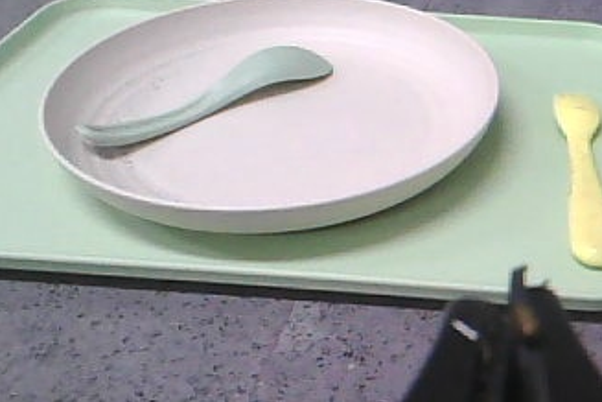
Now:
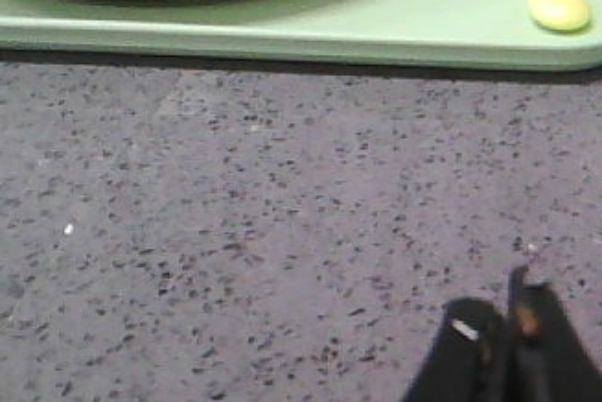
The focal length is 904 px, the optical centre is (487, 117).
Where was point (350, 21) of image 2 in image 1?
[425, 251]
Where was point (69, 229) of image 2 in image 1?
out of view
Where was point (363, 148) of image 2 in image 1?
hidden
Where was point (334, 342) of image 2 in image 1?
out of view
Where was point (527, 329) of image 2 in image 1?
on the gripper
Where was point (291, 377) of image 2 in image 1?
out of view
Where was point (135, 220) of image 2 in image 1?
out of view
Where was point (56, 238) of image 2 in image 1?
out of view
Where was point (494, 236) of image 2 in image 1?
out of view
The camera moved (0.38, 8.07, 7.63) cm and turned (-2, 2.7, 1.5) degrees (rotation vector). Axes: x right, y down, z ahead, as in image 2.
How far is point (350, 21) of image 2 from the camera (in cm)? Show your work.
Same point in image 1: (425, 251)
Lens distortion: small
Without the rotation = (425, 251) rotated by (2, -2.7, -1.5) degrees = (386, 222)
Parallax in y = 222 - 21 = 201 px
Pixels from centre = 222 - 117 = 105 px
Depth = (focal length · move down - pixels from centre · move ahead) / parallax = (904 · 8.07 - 105 · 7.63) / 201 = (7295.28 - 801.15) / 201 = 6494.13 / 201 = 32.3 cm
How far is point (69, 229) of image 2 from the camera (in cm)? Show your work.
Same point in image 1: out of view, so can't triangulate
Depth ≈ 22.8 cm
